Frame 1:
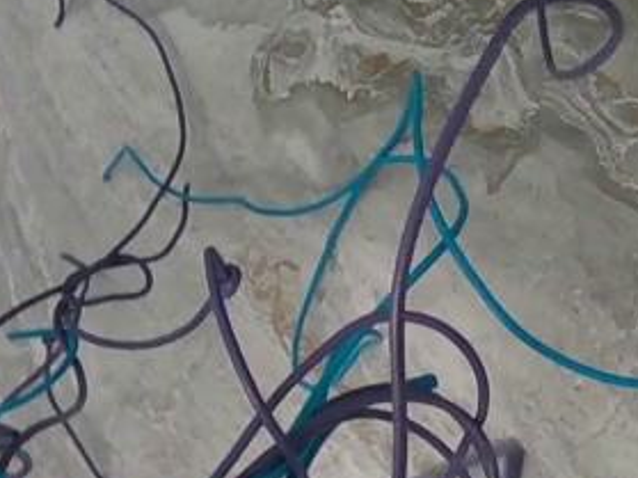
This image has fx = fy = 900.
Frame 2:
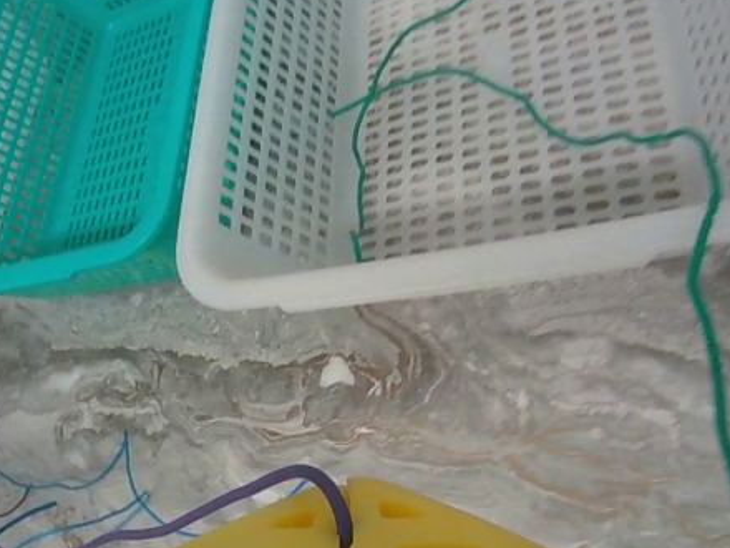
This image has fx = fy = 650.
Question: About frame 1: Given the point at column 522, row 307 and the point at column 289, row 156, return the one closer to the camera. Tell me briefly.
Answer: It's the point at column 522, row 307.

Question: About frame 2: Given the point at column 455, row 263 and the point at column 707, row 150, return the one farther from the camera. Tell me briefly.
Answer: It would be the point at column 707, row 150.

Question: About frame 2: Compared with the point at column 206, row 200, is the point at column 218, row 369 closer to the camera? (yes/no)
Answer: no

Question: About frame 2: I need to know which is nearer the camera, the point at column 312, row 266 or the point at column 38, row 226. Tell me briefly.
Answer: The point at column 312, row 266.

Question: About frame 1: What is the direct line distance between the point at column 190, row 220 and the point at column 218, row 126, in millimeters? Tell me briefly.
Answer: Approximately 32 mm.

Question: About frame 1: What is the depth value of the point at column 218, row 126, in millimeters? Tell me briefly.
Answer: Looks like 285 mm.

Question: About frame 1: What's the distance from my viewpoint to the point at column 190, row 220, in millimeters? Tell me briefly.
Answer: Looks like 294 mm.

